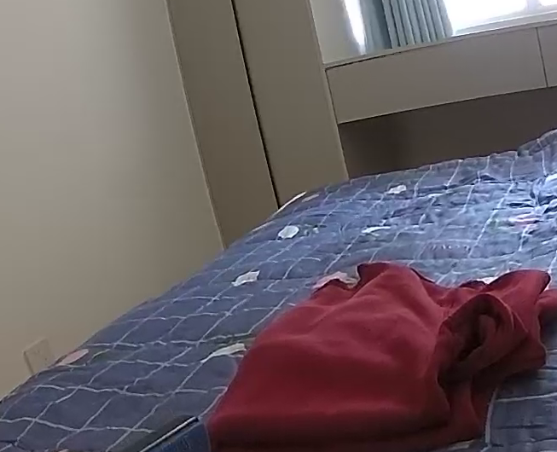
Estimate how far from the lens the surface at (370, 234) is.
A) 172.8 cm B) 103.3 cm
B)

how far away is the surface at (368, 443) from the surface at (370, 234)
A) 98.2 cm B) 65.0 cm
B)

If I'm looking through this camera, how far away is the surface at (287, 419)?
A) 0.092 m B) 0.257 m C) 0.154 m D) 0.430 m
D)

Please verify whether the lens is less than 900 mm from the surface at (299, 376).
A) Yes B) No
A)

